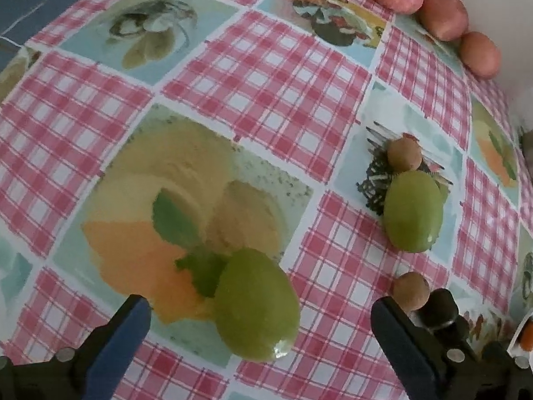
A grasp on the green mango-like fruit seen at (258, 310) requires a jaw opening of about 3.8 centimetres.
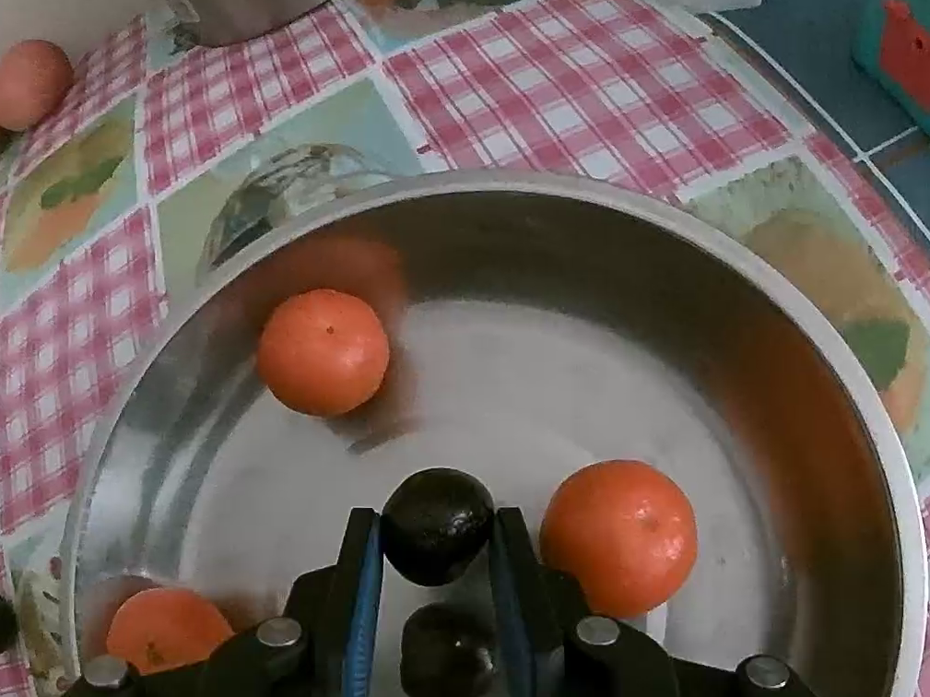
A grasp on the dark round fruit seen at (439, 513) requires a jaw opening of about 2.2 centimetres.
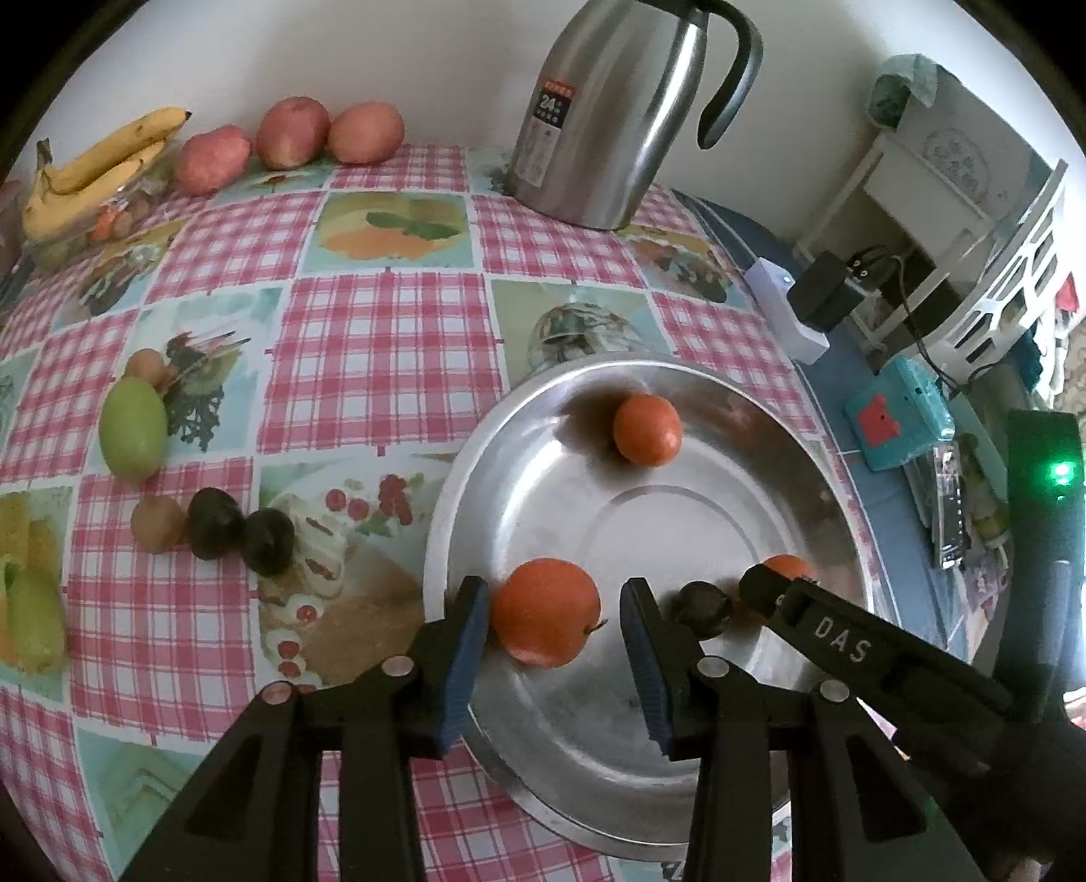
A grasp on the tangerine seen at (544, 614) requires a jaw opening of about 3.3 centimetres.
